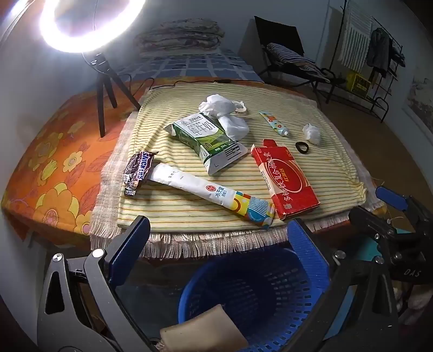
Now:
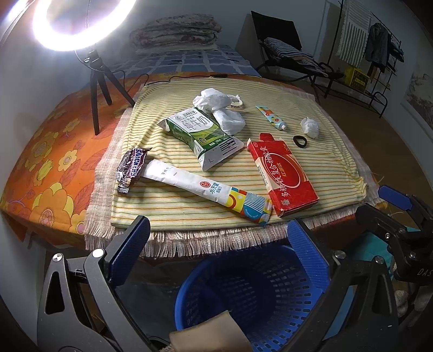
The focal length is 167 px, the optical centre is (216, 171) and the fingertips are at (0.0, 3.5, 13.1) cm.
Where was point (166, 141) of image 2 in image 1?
[171, 145]
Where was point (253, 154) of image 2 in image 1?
[256, 159]
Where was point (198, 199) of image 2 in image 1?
[203, 202]
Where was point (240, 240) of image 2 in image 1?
[244, 242]
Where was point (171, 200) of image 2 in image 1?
[177, 203]
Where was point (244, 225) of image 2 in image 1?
[248, 227]
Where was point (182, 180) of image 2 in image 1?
[189, 183]
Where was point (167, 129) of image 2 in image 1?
[173, 134]
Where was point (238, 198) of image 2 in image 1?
[242, 201]
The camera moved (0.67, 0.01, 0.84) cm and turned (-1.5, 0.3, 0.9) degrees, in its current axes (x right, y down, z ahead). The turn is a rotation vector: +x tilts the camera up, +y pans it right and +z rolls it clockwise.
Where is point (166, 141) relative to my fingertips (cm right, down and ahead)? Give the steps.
Same point in image 1: (171, 145)
Lens distortion: small
Corrected for the turn = (171, 145) rotated by (1.5, -0.3, -0.9) degrees = (169, 141)
Disparity in x = 169 − 166 = 3 px, too small to triangulate
Depth ≈ 29.6 cm
Right of the camera ≈ -9.4 cm
Down from the camera ≈ -5.7 cm
Offset = (right, down, depth) − fingertips = (-9.4, -5.7, 29.6) − (0.0, 3.5, 13.1) = (-9.4, -9.2, 16.5) cm
Would closing now pinch that exact spot? no
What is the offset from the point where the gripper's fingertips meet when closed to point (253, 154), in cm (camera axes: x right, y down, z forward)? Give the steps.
Same point in image 1: (256, 159)
Lens distortion: small
Corrected for the turn = (256, 159) rotated by (1.5, -0.3, -0.9) degrees = (255, 154)
Disparity in x = 255 − 253 = 2 px, too small to triangulate
Depth ≈ 28.5 cm
Right of the camera ≈ 6.3 cm
Down from the camera ≈ -3.1 cm
Offset = (right, down, depth) − fingertips = (6.3, -3.1, 28.5) − (0.0, 3.5, 13.1) = (6.3, -6.6, 15.4) cm
Would closing now pinch that exact spot? no
